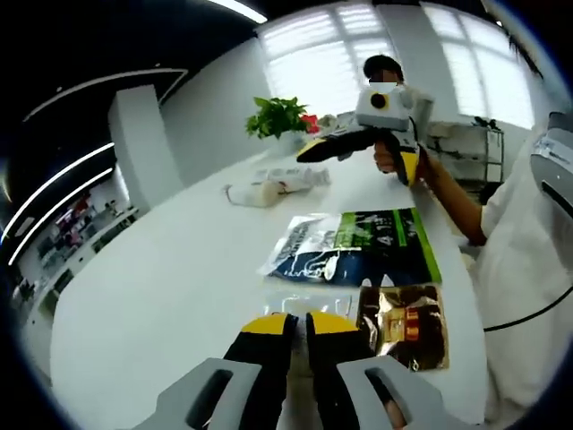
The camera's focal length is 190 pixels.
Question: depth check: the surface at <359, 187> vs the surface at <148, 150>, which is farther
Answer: The surface at <148, 150>

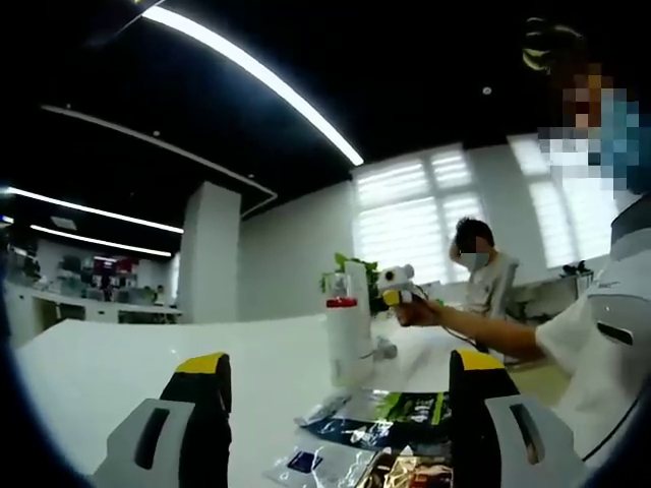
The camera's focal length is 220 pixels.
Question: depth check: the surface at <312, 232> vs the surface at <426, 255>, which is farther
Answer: The surface at <312, 232>

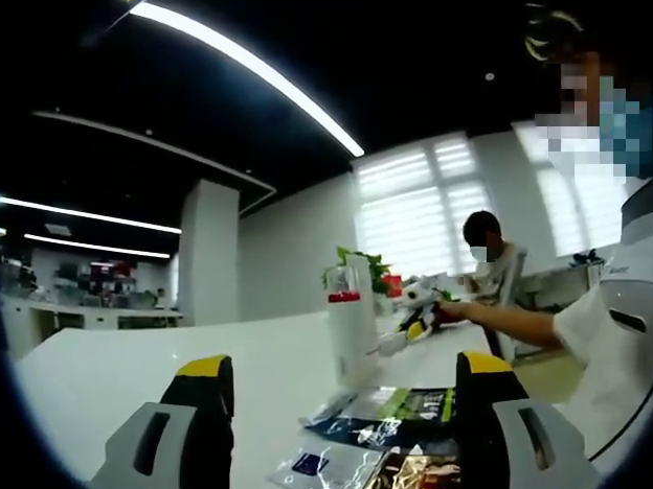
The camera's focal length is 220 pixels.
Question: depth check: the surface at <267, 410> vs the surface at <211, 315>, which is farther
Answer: The surface at <211, 315>

